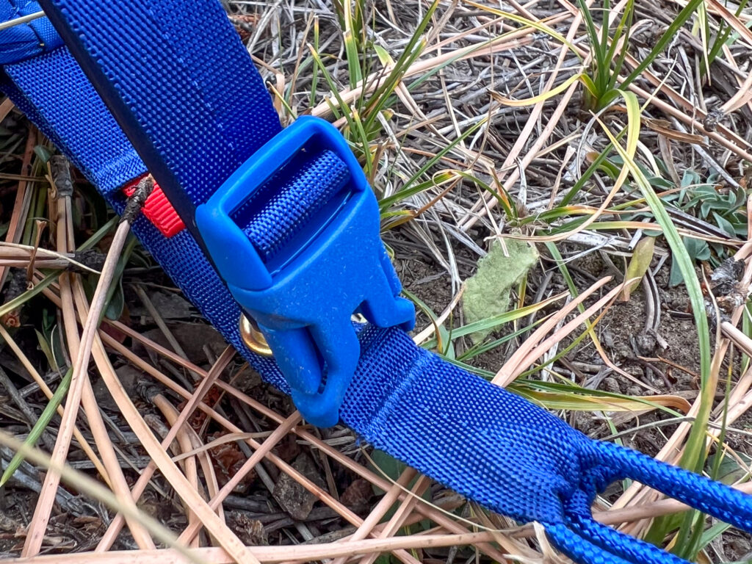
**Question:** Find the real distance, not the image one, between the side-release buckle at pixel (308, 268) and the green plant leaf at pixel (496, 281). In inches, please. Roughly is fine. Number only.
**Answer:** 2

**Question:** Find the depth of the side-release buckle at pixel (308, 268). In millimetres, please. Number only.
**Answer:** 173

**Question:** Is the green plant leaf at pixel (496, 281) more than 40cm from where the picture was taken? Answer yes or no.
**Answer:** No

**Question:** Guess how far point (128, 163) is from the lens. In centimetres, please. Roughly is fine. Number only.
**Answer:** 21

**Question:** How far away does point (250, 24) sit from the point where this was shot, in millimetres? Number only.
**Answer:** 257

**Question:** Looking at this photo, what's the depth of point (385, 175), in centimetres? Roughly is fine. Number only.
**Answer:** 23

